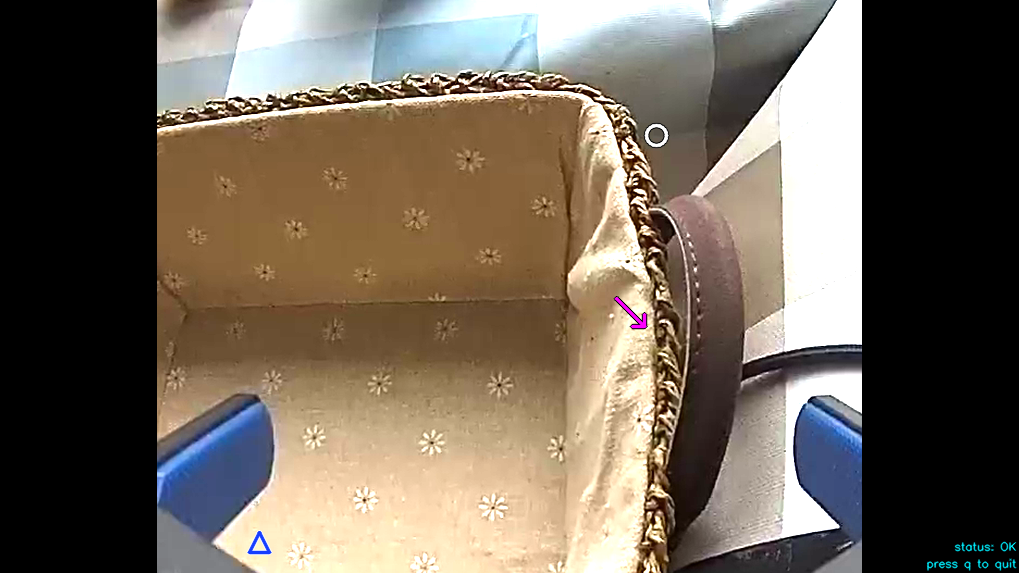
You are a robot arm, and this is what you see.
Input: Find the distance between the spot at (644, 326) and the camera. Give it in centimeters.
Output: 21.1
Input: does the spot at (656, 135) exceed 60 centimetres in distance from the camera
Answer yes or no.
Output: No
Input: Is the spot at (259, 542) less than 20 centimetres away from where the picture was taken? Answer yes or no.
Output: No
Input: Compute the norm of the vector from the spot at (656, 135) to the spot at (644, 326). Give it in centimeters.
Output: 10.5
